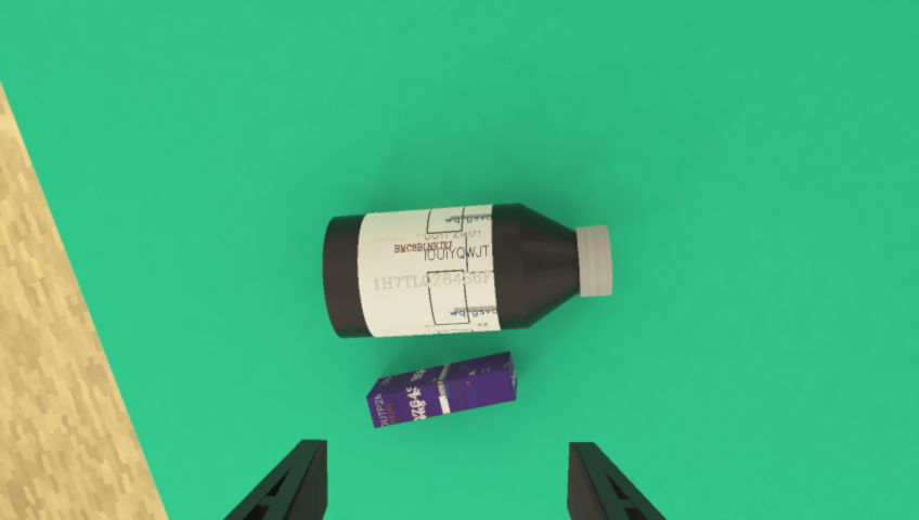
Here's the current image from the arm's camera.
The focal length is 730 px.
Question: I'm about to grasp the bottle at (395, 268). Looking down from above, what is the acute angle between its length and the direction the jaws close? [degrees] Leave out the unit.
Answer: 5

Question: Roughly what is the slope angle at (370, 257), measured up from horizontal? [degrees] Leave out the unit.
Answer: 25

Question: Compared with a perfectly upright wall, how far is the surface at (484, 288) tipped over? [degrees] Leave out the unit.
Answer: 81

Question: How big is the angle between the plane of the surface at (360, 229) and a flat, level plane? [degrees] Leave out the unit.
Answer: 55

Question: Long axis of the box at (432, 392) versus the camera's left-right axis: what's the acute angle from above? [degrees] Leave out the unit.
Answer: 14

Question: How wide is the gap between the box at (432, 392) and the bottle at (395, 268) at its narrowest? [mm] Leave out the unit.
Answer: 18

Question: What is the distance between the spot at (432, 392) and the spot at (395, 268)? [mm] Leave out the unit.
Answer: 66

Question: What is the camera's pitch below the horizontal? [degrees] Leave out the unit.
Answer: 80

